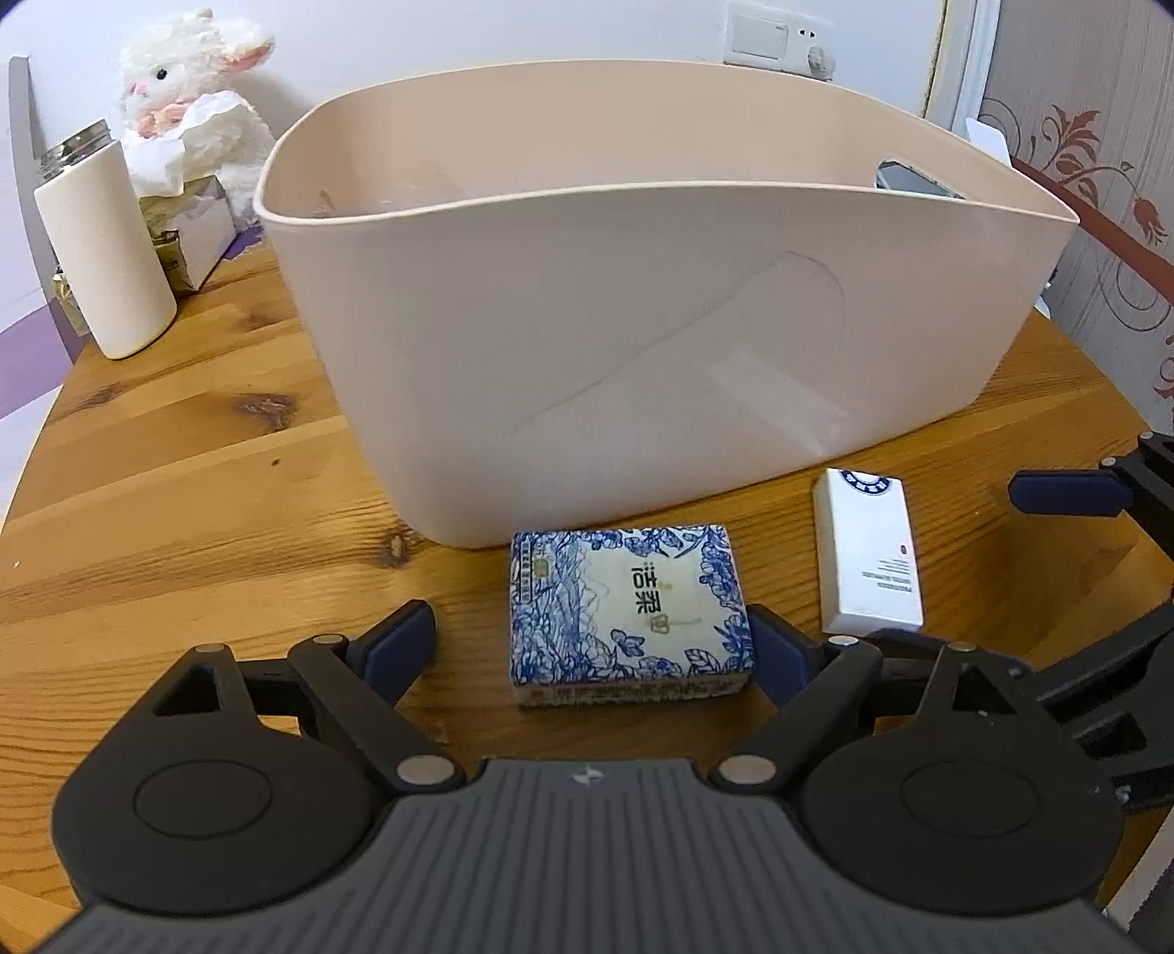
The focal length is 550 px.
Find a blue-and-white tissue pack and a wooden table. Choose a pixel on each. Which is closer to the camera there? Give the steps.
Blue-and-white tissue pack: pixel (630, 613), depth ≈ 13.3 cm
Wooden table: pixel (183, 470), depth ≈ 19.3 cm
Compare the depths: 13.3 < 19.3
Answer: blue-and-white tissue pack
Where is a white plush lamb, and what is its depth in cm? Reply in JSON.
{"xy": [195, 96], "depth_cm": 27.2}
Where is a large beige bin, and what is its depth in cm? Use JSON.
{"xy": [646, 315], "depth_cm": 10.5}
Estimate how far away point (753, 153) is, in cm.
27.4
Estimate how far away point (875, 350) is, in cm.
14.0
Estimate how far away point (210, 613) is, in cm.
15.2
